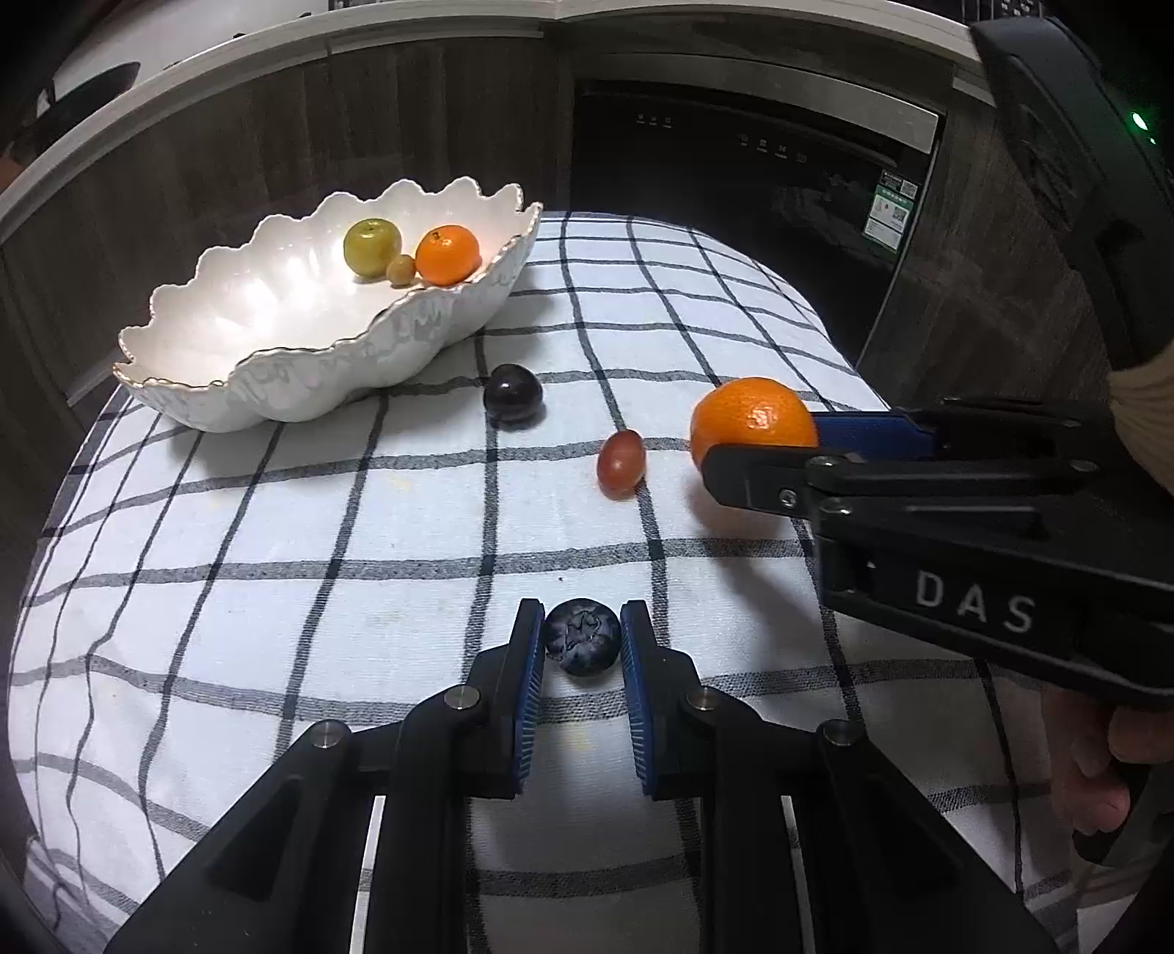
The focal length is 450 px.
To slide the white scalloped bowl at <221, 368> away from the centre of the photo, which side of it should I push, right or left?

Right.

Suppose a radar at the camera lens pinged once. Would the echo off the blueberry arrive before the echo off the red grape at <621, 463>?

Yes.

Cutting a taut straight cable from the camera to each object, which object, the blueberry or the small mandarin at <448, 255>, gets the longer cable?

The small mandarin.

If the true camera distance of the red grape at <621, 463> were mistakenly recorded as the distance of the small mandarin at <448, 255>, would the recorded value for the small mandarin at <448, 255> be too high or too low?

Too low.

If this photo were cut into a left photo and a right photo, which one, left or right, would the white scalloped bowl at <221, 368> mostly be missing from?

Right.

